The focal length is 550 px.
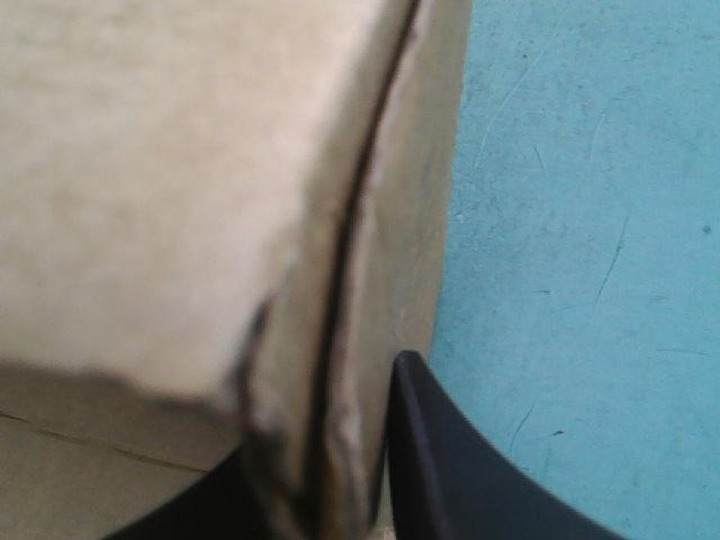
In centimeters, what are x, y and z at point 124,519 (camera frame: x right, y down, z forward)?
(-9.2, 10.8, 22.1)

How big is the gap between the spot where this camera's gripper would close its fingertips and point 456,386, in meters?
0.114

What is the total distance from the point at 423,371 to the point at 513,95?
0.200 metres

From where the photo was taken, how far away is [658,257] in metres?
0.235

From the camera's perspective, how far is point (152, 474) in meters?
0.226

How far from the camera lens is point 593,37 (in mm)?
276

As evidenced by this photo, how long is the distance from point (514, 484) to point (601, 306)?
6.99 inches

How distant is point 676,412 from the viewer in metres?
0.213

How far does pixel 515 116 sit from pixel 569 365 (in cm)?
11.8

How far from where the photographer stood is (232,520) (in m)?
0.062

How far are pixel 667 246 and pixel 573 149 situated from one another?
0.059 m

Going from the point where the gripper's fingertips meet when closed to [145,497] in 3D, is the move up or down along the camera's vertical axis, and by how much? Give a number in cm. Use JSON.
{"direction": "down", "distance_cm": 6.9}

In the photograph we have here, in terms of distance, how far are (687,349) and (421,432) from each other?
18.1 centimetres

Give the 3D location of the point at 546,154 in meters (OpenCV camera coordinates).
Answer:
(0.087, -0.041, 0.258)

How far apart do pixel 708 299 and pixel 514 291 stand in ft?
0.247

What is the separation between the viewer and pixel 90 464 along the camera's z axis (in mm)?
230

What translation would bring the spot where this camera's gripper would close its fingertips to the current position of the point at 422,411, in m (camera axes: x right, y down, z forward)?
(0.009, -0.005, -0.030)

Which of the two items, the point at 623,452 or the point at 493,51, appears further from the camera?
the point at 493,51

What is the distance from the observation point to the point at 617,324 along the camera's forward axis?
0.746 ft

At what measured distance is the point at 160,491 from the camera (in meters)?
0.223

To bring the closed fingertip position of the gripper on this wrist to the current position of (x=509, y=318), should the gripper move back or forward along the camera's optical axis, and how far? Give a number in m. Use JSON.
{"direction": "forward", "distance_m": 0.111}

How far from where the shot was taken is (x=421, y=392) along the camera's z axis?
98 mm

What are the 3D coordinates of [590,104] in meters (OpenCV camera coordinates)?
(0.109, -0.066, 0.264)

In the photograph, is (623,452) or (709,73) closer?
(623,452)
